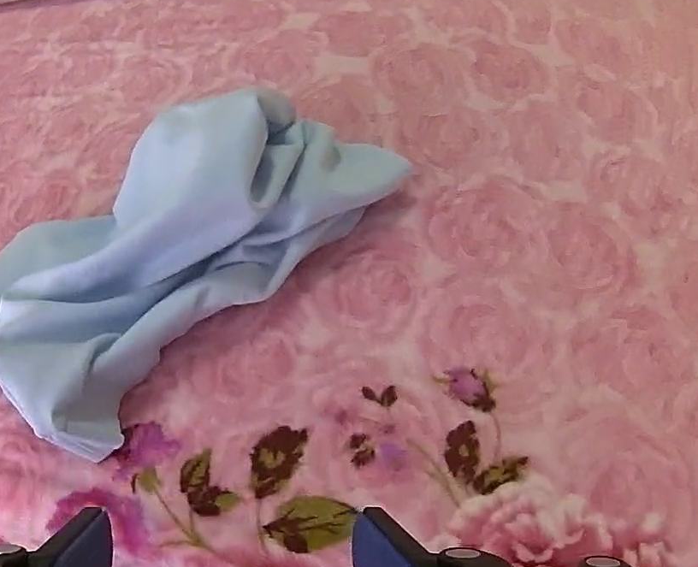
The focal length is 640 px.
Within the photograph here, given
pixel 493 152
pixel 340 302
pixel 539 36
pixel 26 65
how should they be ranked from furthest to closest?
pixel 26 65 → pixel 539 36 → pixel 493 152 → pixel 340 302

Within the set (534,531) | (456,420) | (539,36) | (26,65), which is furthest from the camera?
(26,65)

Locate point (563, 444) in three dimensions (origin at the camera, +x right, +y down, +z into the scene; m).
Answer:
(0.166, 0.115, 0.455)

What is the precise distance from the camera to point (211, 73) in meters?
0.814

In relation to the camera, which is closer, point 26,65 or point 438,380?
point 438,380

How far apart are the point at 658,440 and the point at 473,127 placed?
39.2 centimetres

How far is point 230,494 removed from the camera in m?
0.455

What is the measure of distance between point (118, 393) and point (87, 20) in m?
0.774

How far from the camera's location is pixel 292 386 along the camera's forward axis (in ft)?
1.674

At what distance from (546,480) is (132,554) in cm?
32.0

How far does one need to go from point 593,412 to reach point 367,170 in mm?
294

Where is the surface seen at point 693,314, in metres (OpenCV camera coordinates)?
(0.314, 0.016, 0.519)

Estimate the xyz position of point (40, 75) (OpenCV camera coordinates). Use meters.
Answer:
(-0.468, -0.348, 0.895)

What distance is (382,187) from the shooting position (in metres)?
0.588

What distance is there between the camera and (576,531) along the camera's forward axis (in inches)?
16.21

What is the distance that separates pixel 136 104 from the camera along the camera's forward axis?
797 mm

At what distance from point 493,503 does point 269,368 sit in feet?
0.697

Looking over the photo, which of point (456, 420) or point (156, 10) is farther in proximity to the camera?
point (156, 10)

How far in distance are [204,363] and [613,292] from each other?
36.8cm

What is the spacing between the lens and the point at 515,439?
0.463 m

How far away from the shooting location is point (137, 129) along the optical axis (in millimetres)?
761

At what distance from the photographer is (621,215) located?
1.965 feet
